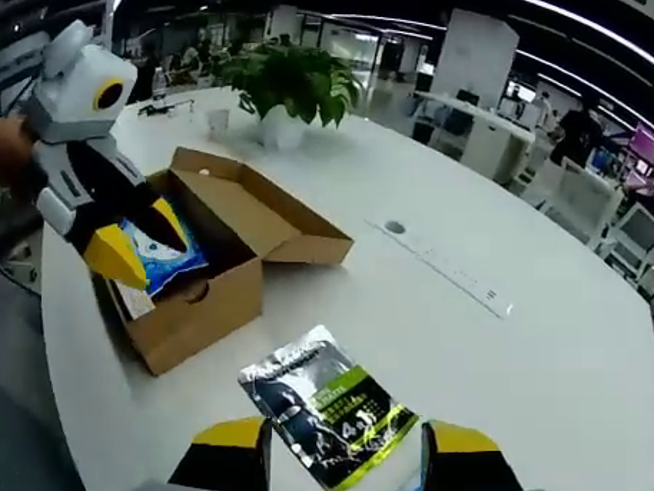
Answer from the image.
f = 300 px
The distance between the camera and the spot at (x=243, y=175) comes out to 0.56 m.
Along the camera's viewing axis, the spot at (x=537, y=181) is 2.20 m out.
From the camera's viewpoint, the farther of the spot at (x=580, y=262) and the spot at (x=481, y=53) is the spot at (x=481, y=53).
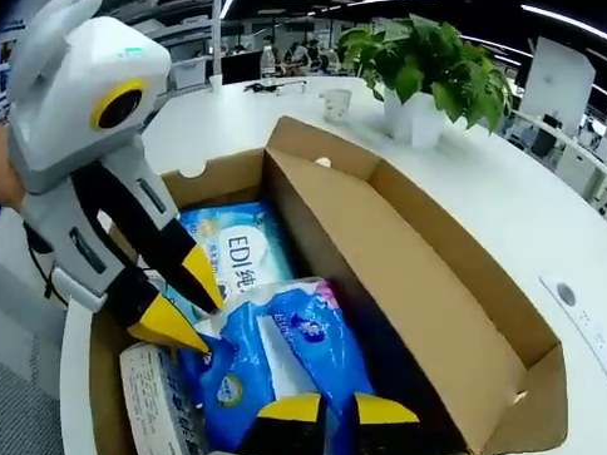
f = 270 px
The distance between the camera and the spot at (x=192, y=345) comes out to 0.13 m.
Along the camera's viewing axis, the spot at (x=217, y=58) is 1.59 m out.
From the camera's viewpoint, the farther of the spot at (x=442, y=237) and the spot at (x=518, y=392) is the spot at (x=442, y=237).
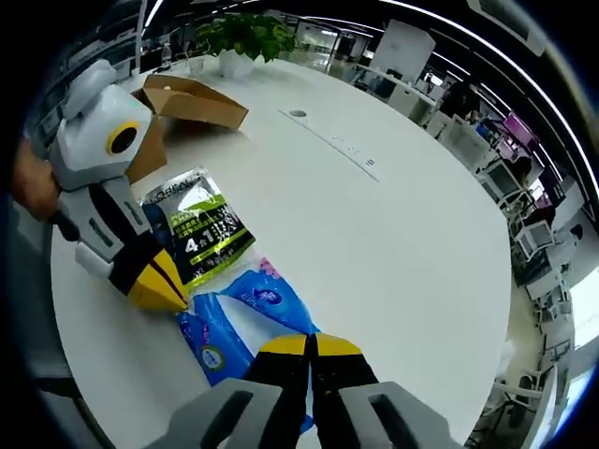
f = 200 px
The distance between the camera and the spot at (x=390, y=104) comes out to 2.26 m.
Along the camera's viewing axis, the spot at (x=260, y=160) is 0.28 m out.
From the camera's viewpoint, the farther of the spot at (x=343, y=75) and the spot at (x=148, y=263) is the spot at (x=343, y=75).
